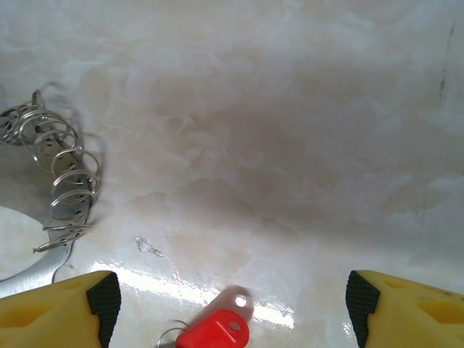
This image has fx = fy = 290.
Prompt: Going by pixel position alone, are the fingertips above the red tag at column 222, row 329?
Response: yes

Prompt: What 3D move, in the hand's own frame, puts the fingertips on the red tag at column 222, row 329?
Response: left 0.2in, down 2.2in and forward 0.9in

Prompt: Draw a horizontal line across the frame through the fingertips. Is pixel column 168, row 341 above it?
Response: no

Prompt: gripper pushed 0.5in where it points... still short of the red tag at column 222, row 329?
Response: yes

